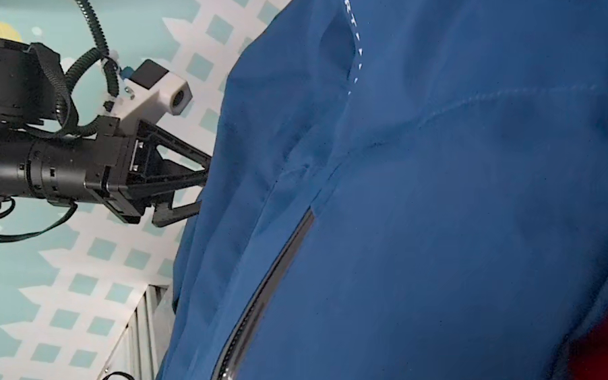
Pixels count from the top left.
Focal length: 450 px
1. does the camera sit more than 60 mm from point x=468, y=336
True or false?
True.
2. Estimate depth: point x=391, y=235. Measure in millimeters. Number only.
126
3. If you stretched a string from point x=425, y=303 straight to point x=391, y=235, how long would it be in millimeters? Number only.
23
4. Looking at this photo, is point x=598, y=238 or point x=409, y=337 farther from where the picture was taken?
point x=409, y=337
